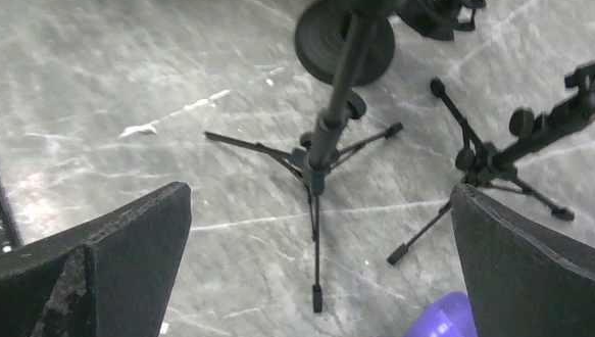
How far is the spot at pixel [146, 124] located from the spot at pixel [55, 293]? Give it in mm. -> roughly 367 mm
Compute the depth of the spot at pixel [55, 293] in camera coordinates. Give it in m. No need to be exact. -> roughly 0.09 m
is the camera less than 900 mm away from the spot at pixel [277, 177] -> yep
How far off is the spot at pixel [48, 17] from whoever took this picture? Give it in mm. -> roughly 457 mm
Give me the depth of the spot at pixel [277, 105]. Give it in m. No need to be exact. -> roughly 0.45 m
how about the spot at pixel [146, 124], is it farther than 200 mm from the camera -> yep
